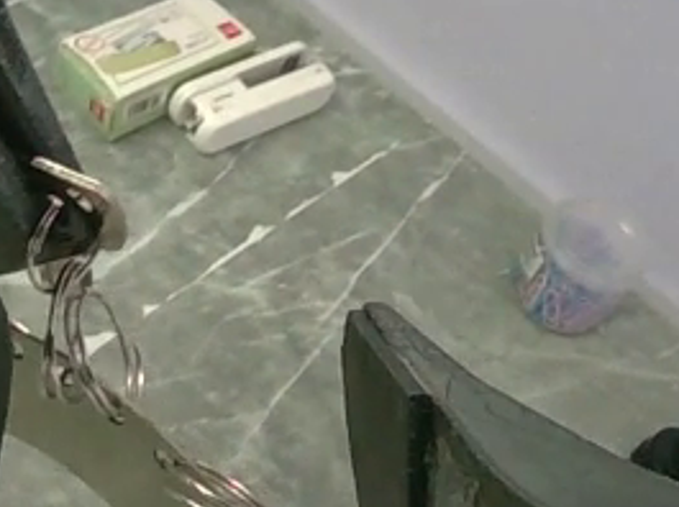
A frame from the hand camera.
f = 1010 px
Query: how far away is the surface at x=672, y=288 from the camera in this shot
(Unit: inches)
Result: It's roughly 25.3 inches from the lens.
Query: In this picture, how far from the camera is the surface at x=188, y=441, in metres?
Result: The surface at x=188, y=441 sits about 0.471 metres away.
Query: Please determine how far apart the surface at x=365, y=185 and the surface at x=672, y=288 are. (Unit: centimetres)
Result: approx 19.9 centimetres
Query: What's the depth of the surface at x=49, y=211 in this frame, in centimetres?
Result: Roughly 14.6 centimetres from the viewpoint.
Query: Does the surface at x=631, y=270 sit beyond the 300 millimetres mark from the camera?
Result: yep
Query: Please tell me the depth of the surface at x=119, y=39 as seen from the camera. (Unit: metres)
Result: Around 0.564 metres.
